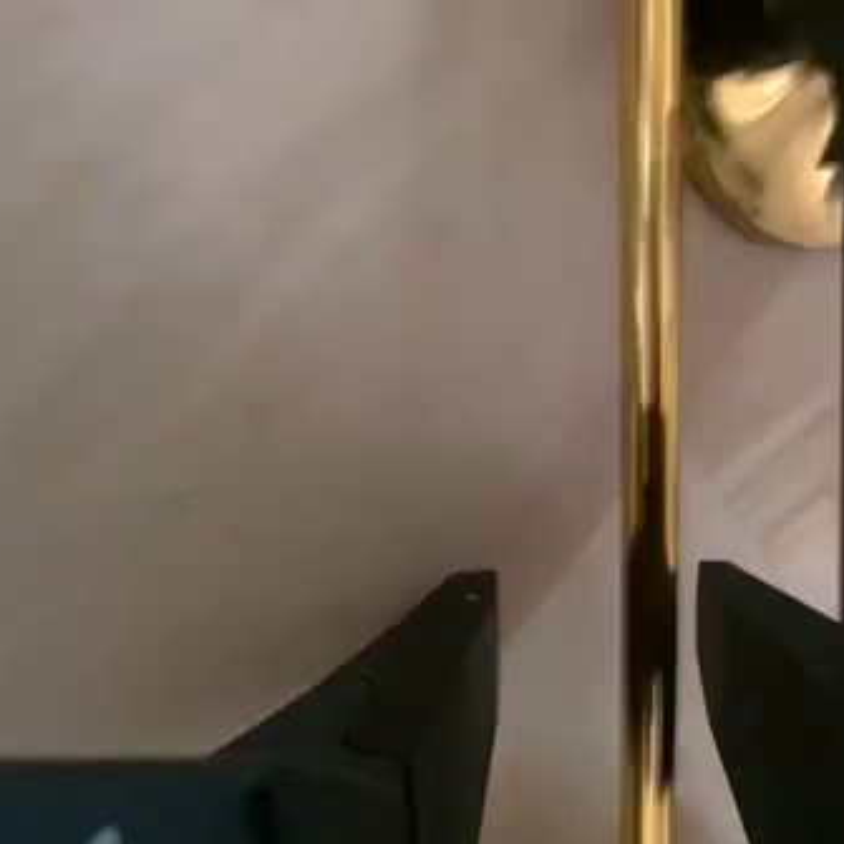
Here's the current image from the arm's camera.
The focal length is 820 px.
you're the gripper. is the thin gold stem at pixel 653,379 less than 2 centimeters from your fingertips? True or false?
false
